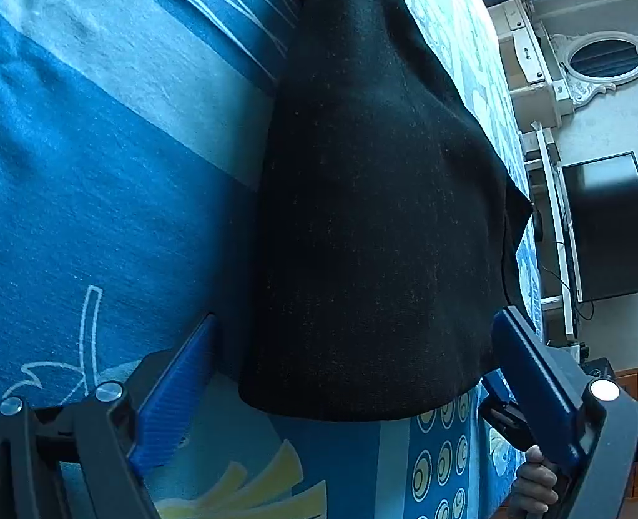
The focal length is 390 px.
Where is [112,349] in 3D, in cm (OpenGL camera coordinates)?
(-5.4, -2.5, -8.9)

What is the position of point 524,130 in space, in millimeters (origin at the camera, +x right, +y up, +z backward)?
(1331, 819, -2142)

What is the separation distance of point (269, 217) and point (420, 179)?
6.2cm

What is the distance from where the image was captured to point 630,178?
1.569m

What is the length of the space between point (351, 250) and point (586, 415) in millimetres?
83

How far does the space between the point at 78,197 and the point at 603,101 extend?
9.659ft

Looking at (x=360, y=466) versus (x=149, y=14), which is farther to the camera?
(x=360, y=466)

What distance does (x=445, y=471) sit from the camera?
0.837 feet

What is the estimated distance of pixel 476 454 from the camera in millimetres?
324

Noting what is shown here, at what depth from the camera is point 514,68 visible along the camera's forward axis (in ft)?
6.753

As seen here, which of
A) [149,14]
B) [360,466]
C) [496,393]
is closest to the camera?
[149,14]

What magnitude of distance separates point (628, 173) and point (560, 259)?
73.0 centimetres

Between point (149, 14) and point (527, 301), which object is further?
point (527, 301)

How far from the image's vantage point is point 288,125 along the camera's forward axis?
12.5cm

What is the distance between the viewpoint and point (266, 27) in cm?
15.3

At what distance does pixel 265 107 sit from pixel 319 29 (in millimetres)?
40

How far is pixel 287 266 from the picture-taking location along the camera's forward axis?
4.61 inches

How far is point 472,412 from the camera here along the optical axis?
326 mm

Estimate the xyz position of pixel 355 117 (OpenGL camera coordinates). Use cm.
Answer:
(1.2, 4.8, -12.5)

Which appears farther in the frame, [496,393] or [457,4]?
[457,4]

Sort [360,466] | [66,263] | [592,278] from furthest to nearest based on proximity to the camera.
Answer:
[592,278] → [360,466] → [66,263]

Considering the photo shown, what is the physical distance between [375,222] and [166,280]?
6.9cm

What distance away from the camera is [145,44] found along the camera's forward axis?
0.335 ft
